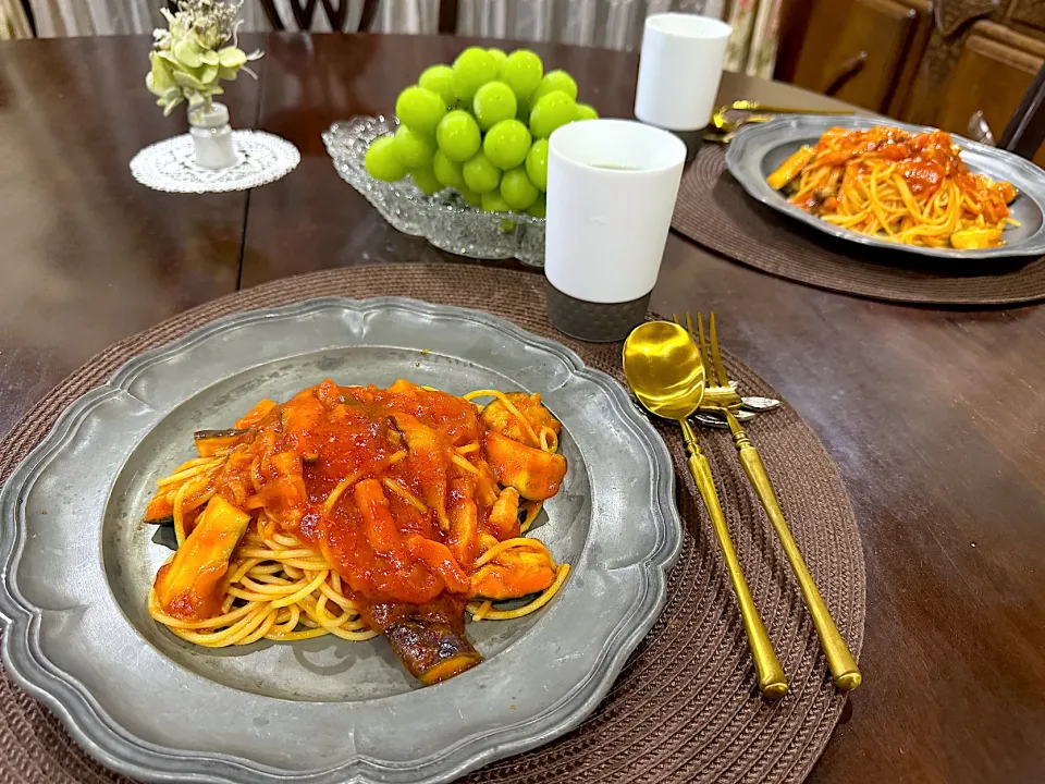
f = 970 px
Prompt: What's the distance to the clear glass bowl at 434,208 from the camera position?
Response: about 57.1 cm

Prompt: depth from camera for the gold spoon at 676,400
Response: about 48.0 cm

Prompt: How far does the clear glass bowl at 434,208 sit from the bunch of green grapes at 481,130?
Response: about 5.3 cm

